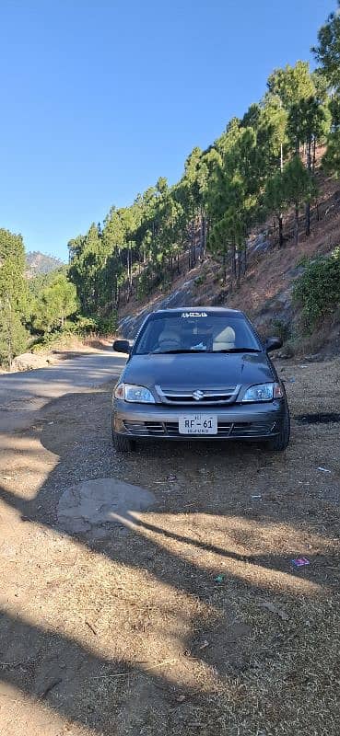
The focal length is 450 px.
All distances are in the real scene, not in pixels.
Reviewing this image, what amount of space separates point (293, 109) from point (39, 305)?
103 feet

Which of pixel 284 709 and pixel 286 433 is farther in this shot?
pixel 286 433

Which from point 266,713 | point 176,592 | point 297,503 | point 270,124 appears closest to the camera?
point 266,713

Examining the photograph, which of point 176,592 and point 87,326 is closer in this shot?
point 176,592

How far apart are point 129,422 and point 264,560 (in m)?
1.81

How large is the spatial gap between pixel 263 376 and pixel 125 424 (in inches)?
51.8

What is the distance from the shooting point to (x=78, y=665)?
1.80m

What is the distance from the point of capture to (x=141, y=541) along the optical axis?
2.78 m

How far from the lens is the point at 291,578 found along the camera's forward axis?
7.70 ft

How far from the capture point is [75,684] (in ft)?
5.58

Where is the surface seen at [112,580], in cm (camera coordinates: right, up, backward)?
(-30, -111, -236)

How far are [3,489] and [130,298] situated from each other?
72134mm

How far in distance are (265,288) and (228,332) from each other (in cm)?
2436

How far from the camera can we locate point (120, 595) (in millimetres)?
2234

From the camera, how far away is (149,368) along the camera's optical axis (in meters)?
4.35

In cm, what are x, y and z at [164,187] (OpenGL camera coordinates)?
(-94, 3073, -7675)

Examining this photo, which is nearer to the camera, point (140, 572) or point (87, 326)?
point (140, 572)

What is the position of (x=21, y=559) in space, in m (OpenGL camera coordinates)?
(-0.86, -1.12, -2.63)

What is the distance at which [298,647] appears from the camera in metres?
1.86

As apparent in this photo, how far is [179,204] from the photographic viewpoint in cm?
5416

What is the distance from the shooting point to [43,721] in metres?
1.55

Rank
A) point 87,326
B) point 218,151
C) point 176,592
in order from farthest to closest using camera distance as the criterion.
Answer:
1. point 218,151
2. point 87,326
3. point 176,592

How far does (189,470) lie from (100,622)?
2.00 m
